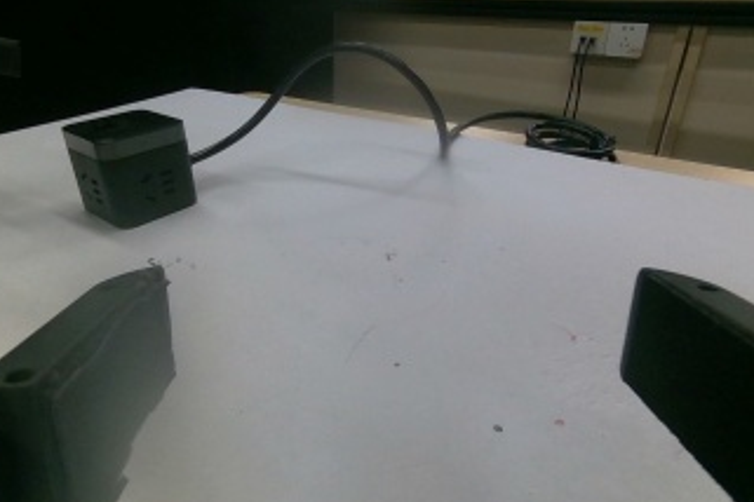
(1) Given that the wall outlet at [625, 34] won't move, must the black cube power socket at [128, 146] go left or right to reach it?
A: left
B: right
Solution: B
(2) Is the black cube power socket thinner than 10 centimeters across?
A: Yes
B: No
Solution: A
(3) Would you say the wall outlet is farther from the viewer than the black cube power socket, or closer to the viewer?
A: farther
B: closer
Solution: A
